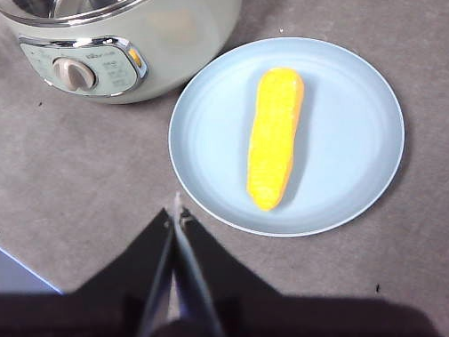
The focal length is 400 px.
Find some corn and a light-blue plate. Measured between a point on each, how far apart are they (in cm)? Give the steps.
Corn: at (281, 86), depth: about 35.4 cm
Light-blue plate: at (350, 133), depth: about 35.6 cm
Difference in the image plane: about 7.4 cm
Depth difference = 35.6 - 35.4 = 0.2 cm
Total distance = sqrt(difference in the image plane^2 + depth difference^2) = sqrt(7.4^2 + 0.2^2) = 7.4 cm
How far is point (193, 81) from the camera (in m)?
0.403
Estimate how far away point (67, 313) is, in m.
0.054
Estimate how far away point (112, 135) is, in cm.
42.5
